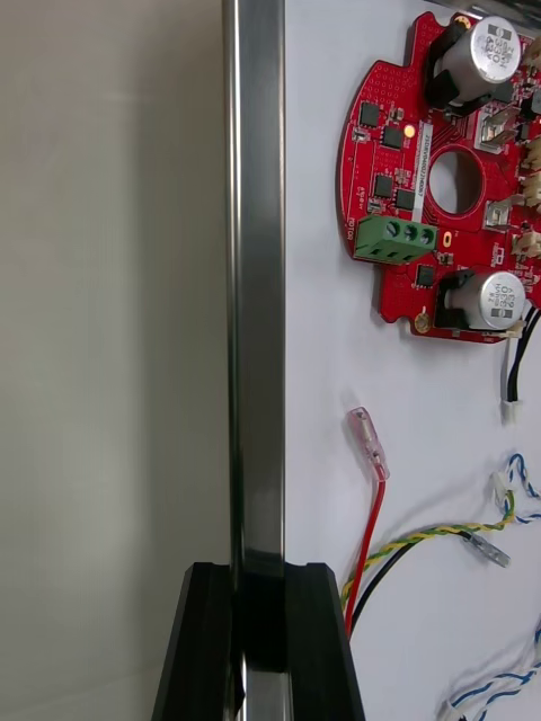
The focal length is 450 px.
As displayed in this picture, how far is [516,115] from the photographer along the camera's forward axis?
17.8 cm

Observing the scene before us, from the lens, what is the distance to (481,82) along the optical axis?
0.158 meters

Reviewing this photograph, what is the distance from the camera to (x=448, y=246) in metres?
0.180

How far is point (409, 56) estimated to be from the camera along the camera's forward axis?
6.57 inches

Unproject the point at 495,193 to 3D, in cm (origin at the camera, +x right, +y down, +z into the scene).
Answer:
(9.7, -6.9, 18.3)

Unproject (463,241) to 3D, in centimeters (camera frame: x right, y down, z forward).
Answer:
(8.3, -4.9, 18.2)

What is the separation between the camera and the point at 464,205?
184mm

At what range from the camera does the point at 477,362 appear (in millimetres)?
198

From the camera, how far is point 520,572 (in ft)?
0.732

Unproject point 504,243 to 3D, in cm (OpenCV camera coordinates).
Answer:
(10.3, -4.9, 18.8)

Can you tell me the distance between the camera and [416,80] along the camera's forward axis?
16.7 centimetres

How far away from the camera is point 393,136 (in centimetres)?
16.7
